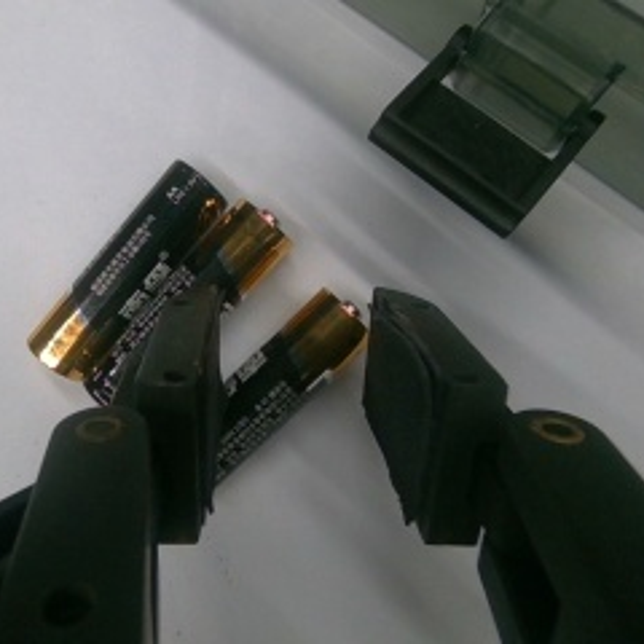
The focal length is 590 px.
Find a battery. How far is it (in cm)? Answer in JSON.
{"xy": [175, 213], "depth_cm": 11.3}
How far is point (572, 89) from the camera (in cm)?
8.3
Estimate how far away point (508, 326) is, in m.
0.114
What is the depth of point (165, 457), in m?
0.074
